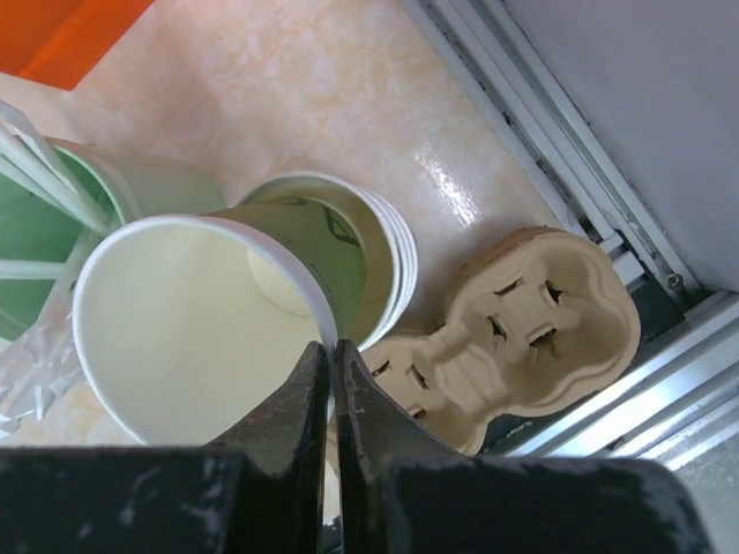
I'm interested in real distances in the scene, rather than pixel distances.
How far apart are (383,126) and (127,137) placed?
0.645ft

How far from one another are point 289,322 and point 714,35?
237mm

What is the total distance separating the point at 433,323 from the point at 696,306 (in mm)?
235

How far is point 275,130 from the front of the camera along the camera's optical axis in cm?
37.1

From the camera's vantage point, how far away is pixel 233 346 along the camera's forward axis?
0.704 ft

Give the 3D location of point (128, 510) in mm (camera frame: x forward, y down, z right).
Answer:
(30, 14, -15)

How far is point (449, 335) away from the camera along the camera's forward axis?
31.4cm

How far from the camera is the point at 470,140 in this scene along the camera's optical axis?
1.213ft

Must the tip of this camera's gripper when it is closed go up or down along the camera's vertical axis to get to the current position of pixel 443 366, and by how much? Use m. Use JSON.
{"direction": "down", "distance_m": 0.035}

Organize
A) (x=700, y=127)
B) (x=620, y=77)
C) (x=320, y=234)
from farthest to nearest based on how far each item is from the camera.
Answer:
(x=620, y=77) → (x=700, y=127) → (x=320, y=234)

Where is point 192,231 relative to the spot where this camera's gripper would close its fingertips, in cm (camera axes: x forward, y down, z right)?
(3.7, -3.9, -5.6)

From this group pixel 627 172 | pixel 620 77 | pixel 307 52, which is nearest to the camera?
pixel 620 77

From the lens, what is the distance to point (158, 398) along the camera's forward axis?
17.7cm

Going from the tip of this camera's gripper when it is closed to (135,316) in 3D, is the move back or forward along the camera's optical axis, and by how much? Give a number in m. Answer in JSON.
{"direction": "forward", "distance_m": 0.029}

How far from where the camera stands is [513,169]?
0.373 meters

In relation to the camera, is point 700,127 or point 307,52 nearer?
point 700,127

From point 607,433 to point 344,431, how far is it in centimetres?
38.4

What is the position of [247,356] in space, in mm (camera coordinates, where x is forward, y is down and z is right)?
(214, 34, -53)

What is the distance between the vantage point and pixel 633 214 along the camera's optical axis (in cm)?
41.4

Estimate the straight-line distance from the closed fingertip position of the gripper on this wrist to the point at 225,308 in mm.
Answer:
92

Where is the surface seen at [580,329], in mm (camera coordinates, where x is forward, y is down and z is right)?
(345, 36, 143)

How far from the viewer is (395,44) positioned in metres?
0.360

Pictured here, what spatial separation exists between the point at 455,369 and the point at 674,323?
208 mm

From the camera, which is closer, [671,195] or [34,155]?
[34,155]

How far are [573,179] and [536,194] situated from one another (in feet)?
0.139

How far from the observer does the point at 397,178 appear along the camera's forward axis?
375 millimetres

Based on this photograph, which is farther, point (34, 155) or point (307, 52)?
point (307, 52)
